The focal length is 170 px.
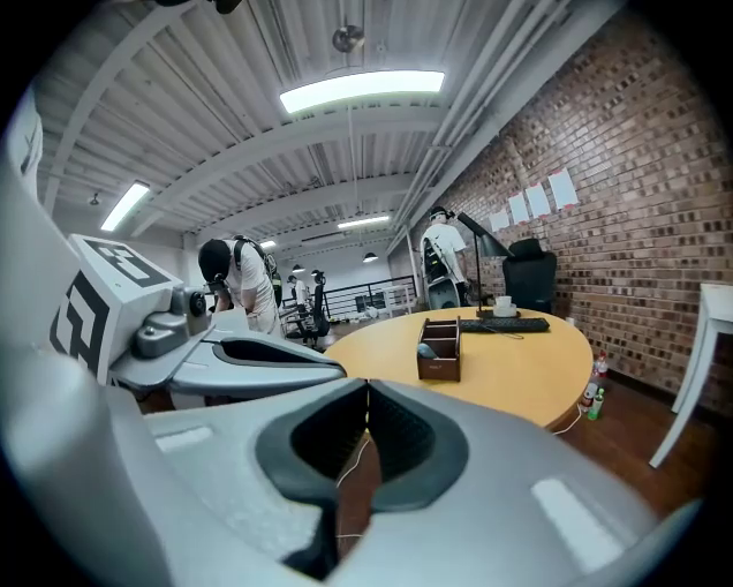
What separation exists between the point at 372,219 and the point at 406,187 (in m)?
1.095

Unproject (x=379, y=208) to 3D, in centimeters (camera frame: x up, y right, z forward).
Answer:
(226.3, 34.8, 432.8)

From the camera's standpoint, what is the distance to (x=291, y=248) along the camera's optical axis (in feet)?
15.820

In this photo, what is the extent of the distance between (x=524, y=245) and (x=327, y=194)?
10.512ft

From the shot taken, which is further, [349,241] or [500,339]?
[349,241]

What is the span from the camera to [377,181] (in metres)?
3.019

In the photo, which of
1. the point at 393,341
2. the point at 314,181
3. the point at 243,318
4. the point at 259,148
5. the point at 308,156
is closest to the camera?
the point at 393,341

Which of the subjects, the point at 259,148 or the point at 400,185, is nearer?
the point at 259,148

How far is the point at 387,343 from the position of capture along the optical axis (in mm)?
722

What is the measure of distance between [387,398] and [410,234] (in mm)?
5121

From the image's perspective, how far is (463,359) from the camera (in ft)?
1.472

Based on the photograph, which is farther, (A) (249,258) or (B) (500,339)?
(A) (249,258)

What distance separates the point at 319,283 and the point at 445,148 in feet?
8.300

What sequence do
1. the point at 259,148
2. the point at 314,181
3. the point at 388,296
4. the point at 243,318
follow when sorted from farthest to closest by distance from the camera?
the point at 388,296 → the point at 314,181 → the point at 259,148 → the point at 243,318

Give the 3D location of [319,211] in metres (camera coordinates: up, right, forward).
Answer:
(2.059, -1.177, 4.068)

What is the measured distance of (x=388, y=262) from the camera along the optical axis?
4.918m

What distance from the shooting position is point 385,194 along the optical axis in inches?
122.64

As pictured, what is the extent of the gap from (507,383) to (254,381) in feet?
1.468

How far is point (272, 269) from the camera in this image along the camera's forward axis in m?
1.206

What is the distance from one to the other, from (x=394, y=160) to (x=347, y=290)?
3.263 metres

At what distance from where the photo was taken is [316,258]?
4.858 meters

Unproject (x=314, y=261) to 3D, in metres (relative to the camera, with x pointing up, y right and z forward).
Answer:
(0.932, -1.514, 4.865)

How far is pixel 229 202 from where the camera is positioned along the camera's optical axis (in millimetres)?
2653
